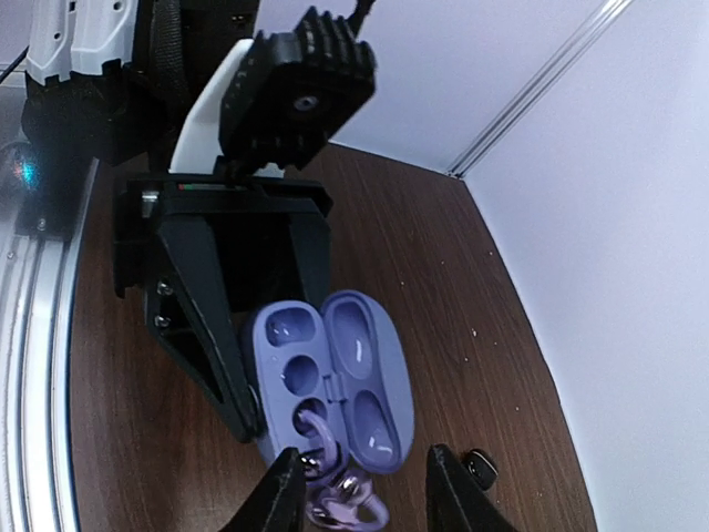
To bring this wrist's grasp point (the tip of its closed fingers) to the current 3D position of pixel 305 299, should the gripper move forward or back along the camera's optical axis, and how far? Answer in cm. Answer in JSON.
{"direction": "forward", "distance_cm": 4.3}

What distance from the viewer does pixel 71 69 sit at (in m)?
0.176

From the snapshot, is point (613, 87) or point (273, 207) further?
point (613, 87)

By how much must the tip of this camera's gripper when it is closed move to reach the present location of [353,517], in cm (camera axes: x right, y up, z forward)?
(-0.4, -2.8, 1.1)

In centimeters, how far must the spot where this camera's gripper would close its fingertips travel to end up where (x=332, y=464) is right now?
2.0

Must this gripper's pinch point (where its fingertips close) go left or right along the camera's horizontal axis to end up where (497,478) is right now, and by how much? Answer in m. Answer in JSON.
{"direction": "right", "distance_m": 0.185}

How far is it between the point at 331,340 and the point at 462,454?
39.4 cm

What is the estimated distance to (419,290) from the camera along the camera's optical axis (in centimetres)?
54.2

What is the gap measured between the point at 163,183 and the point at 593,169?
0.708 metres

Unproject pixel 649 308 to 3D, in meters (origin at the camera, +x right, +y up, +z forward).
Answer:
(0.483, -0.074, 0.494)

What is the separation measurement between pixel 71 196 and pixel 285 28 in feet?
1.241

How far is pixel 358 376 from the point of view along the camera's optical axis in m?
0.120

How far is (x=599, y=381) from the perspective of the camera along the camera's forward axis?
55.1 centimetres

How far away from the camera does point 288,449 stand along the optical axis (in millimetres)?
88

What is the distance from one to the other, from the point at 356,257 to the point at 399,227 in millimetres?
120

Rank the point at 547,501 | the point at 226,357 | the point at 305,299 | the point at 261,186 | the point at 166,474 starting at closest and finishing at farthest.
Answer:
the point at 226,357 → the point at 305,299 → the point at 261,186 → the point at 166,474 → the point at 547,501

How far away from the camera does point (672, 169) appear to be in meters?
0.465

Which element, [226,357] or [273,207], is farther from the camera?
[273,207]

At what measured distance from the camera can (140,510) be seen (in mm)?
226

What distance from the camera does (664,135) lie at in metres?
0.475

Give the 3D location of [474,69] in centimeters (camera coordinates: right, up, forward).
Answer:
(22.1, 37.5, 63.5)

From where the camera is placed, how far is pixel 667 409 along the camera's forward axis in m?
0.438

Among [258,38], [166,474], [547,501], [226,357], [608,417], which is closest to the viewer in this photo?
[258,38]

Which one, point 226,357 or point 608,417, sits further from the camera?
point 608,417

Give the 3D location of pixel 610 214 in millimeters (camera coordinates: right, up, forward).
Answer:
(449, 89, 566)

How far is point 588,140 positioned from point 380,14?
446mm

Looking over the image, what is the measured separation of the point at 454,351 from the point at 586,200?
1.279 feet
